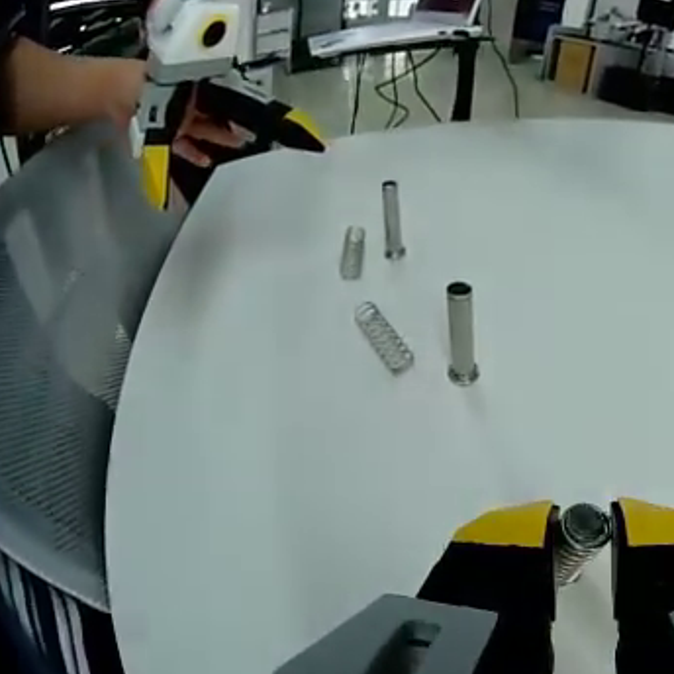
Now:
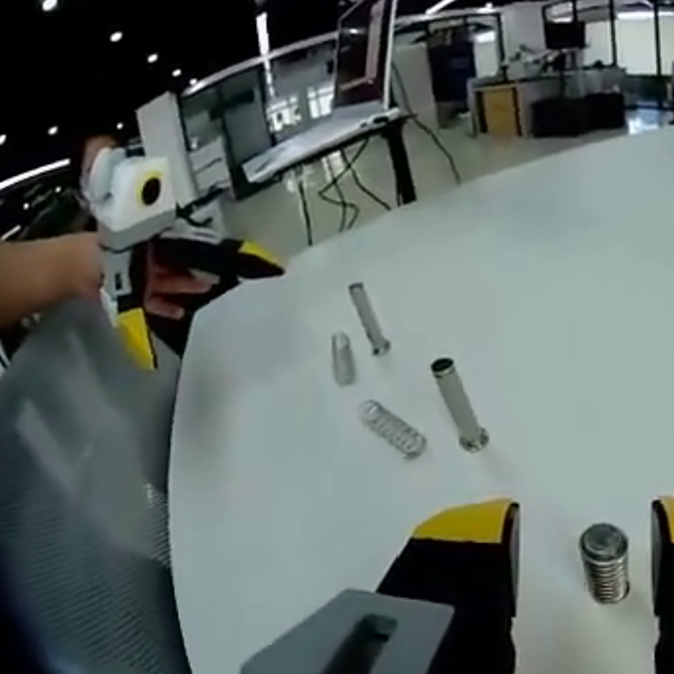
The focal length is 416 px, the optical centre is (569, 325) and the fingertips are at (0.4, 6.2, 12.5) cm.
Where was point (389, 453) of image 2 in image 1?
[374, 362]
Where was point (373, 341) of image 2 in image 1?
[389, 244]
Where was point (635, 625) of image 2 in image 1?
[593, 629]
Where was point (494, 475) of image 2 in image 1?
[478, 415]
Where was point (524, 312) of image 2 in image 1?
[550, 260]
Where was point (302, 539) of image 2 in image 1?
[259, 428]
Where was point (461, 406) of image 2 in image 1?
[464, 336]
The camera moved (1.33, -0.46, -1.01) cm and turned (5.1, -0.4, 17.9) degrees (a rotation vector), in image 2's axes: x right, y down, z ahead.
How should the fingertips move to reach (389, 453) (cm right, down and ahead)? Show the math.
Same point in image 1: (374, 362)
Lens distortion: too large to triangulate
Depth by eye ~ 21.9 cm
Right of the camera ~ -10.5 cm
Down from the camera ~ 7.5 cm
Offset = (right, down, depth) - fingertips = (-10.5, 7.5, 21.9) - (0.4, 6.2, 12.5) = (-10.9, 1.3, 9.4) cm
Would the fingertips close on that exact spot? no
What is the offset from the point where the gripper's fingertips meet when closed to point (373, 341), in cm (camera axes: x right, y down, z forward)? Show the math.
Same point in image 1: (389, 244)
Lens distortion: too large to triangulate
Depth by eye ~ 29.3 cm
Right of the camera ~ -15.0 cm
Down from the camera ~ 1.3 cm
Offset = (right, down, depth) - fingertips = (-15.0, 1.3, 29.3) - (0.4, 6.2, 12.5) = (-15.4, -4.9, 16.8) cm
Would the fingertips close on that exact spot? no
